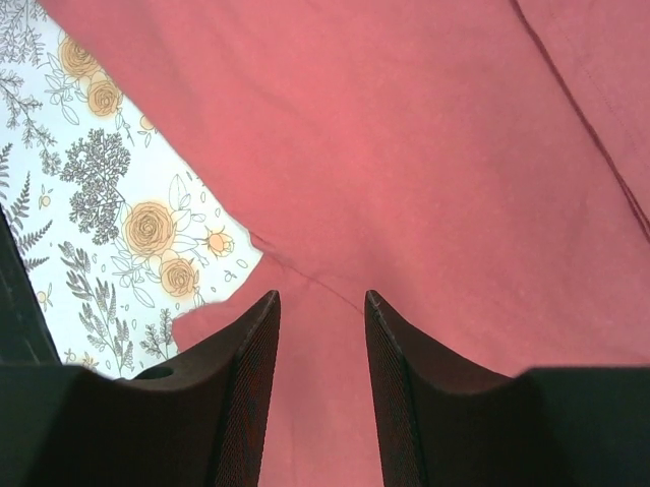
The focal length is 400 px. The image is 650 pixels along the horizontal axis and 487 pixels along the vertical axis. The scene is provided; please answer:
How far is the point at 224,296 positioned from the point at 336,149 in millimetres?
124

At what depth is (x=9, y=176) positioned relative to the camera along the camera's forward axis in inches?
12.16

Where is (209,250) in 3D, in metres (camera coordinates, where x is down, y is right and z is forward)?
(0.005, -0.080, 0.276)

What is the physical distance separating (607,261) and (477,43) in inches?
6.00

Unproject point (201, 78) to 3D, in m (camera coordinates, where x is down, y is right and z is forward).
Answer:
(-0.116, -0.087, 0.281)

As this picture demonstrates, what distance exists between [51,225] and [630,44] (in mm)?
403

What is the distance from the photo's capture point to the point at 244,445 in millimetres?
85

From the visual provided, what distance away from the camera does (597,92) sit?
0.761 feet

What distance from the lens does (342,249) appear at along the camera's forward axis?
0.259 meters

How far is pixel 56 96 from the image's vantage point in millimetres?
304

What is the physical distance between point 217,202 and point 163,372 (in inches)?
8.41

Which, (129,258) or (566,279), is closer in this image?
(566,279)

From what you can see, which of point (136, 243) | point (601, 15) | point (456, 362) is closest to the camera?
point (456, 362)

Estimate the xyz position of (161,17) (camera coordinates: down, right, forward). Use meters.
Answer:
(-0.163, -0.119, 0.288)

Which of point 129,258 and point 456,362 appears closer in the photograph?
point 456,362

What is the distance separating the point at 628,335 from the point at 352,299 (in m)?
0.161

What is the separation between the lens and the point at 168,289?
0.281 metres

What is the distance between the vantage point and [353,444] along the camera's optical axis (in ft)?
0.828

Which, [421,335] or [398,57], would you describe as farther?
[398,57]

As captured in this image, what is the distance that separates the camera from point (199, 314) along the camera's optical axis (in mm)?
274

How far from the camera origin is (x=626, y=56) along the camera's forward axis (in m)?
0.229

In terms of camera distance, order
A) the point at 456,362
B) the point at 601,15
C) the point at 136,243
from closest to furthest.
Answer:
the point at 456,362, the point at 601,15, the point at 136,243

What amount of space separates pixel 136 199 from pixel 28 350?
145 mm
